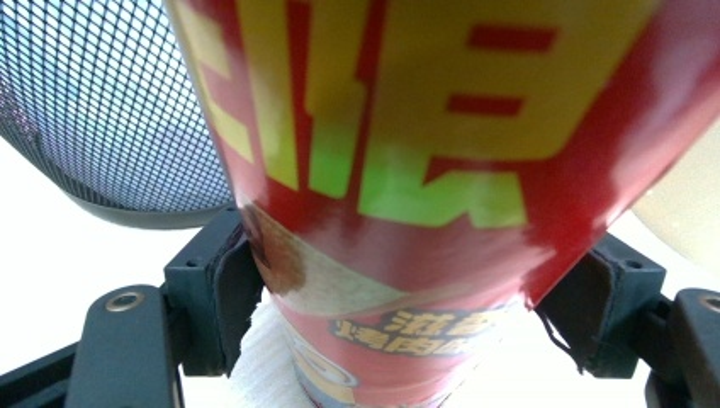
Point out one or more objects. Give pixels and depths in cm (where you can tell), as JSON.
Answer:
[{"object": "red chip can", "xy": [425, 170], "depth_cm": 3.7}, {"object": "mesh bin", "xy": [102, 109]}]

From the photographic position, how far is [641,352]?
7.2 cm

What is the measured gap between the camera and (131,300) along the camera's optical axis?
0.215 feet

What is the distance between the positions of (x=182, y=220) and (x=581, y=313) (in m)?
0.185

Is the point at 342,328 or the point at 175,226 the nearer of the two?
the point at 342,328

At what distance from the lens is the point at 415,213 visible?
0.136ft

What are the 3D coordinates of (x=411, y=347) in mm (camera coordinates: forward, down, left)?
(65, 25, -9)

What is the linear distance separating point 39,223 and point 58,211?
0.41 inches

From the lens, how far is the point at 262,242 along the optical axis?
61mm

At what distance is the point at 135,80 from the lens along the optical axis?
0.438 feet

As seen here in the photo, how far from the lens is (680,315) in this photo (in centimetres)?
6.3

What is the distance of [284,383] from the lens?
153 millimetres

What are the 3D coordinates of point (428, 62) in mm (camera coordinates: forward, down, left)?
(30, -12, -6)

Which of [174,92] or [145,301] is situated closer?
[145,301]

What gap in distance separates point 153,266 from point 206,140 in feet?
0.254

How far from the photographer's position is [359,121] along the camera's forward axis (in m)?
0.035

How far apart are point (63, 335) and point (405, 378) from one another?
0.569 feet

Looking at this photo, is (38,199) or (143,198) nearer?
(143,198)
